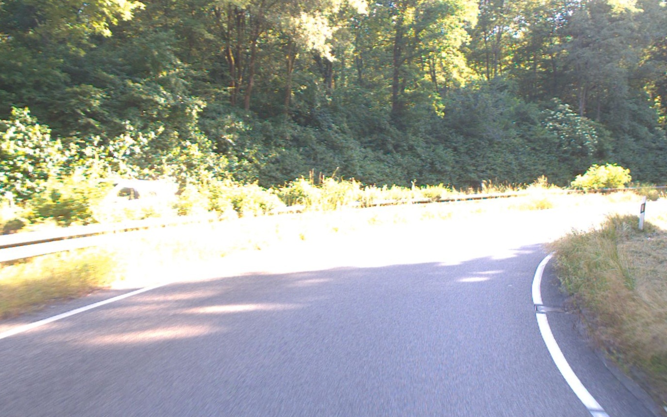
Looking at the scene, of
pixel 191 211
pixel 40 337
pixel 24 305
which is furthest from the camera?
pixel 191 211

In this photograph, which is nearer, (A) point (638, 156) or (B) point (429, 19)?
(B) point (429, 19)

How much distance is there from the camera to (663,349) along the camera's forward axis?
649cm

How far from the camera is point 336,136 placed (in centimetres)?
4529

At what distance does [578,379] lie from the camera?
6715 millimetres

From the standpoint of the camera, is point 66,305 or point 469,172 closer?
point 66,305

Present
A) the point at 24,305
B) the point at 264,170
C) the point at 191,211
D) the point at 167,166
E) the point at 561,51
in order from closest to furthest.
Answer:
the point at 24,305 < the point at 191,211 < the point at 167,166 < the point at 264,170 < the point at 561,51

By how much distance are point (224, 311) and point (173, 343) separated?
182 centimetres

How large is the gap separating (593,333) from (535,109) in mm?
57954

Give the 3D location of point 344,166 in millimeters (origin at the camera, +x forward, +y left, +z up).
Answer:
(44234, -647, 2280)

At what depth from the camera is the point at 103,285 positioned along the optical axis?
10.2m

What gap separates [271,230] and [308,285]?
6201 millimetres

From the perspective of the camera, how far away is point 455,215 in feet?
95.2

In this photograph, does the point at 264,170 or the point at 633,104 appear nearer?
the point at 264,170

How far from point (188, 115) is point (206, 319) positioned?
26.4 meters

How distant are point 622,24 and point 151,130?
150ft

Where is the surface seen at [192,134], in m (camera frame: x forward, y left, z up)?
(33.59, 6.05, 3.01)

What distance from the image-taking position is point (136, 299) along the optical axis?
964 centimetres

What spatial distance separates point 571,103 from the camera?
72.8 m

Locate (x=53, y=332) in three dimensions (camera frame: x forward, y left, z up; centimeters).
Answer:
(742, 264, -112)

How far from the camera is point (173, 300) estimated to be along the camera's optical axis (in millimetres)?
9718

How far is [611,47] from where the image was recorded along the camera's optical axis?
2507 inches

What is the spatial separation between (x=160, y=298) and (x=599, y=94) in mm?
65526
